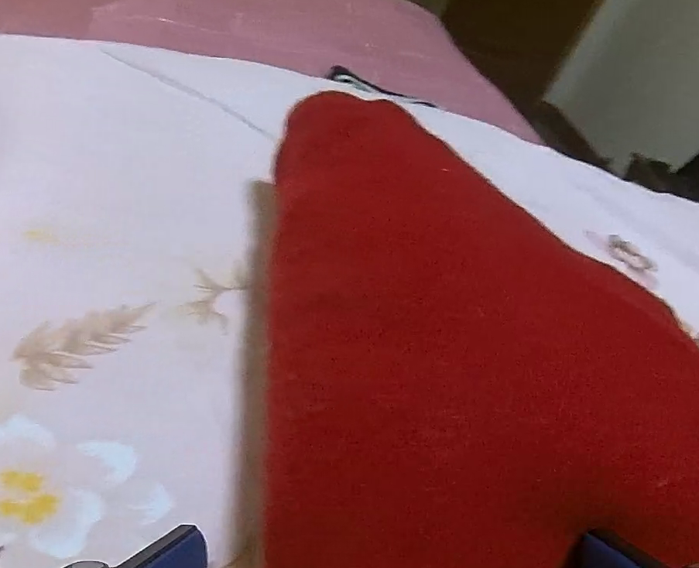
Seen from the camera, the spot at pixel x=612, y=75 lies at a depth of 285.8 cm.
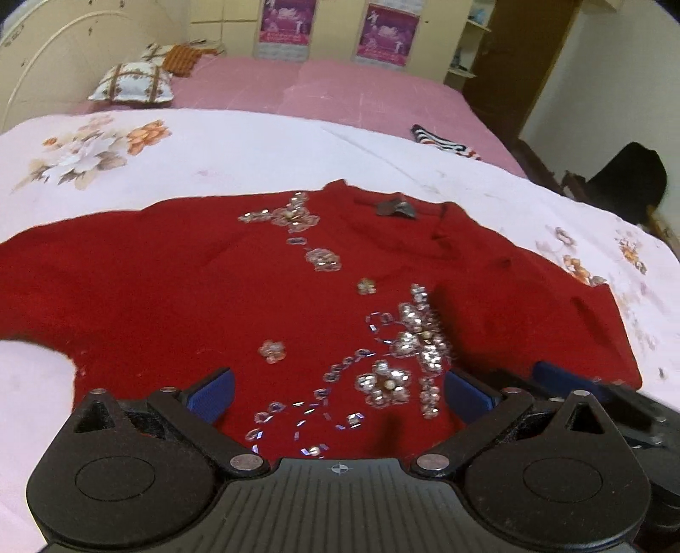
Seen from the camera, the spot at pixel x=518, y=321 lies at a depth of 23.9 cm.
